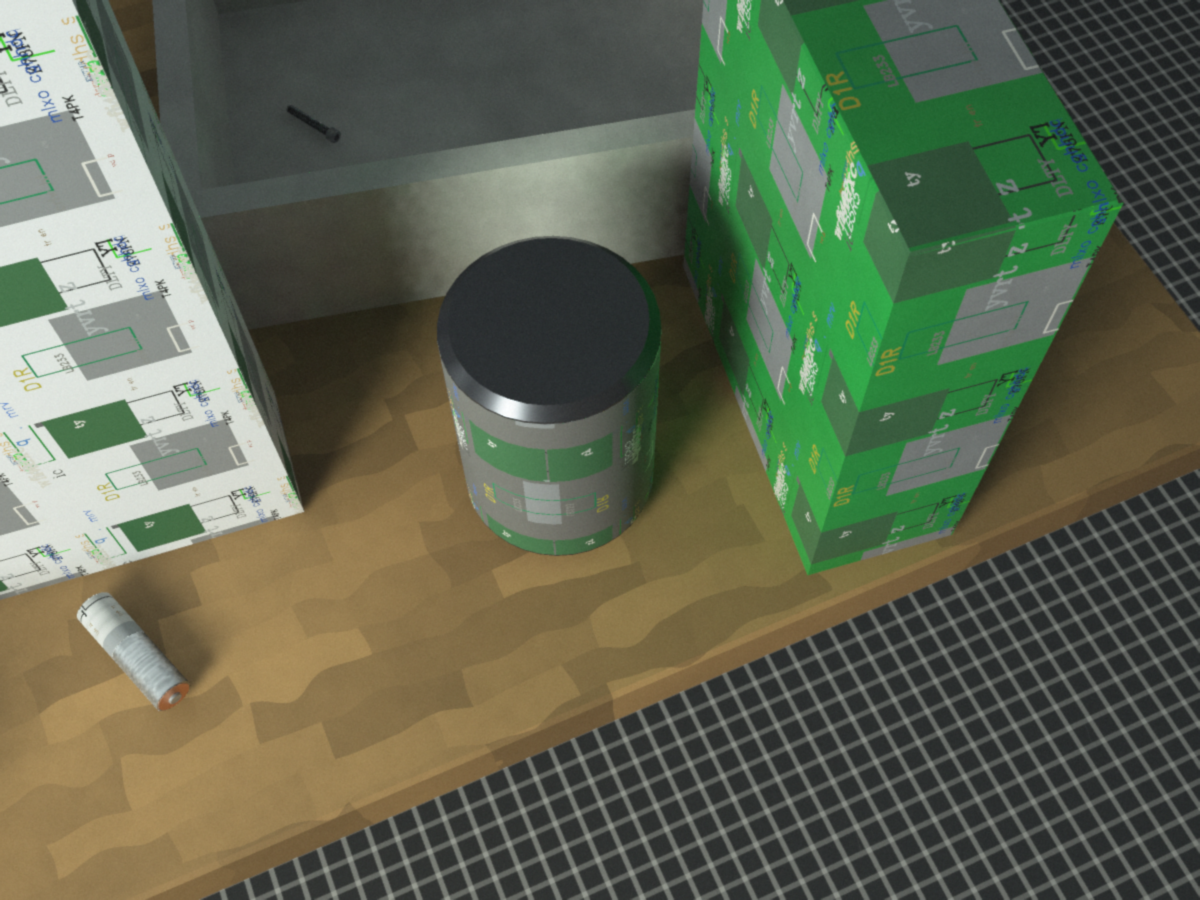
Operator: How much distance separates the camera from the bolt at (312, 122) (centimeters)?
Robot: 61.8 cm.
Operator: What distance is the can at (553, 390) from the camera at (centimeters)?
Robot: 42.8 cm.
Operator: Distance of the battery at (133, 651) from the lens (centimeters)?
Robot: 48.8 cm.
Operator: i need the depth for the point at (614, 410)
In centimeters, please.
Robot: 43.4 cm.
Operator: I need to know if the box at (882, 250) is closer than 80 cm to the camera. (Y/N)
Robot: Y.
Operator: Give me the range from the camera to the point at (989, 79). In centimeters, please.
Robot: 36.7 cm.
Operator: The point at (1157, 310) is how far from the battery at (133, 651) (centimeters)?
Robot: 43.5 cm.
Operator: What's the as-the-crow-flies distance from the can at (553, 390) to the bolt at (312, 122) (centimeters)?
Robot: 25.9 cm.
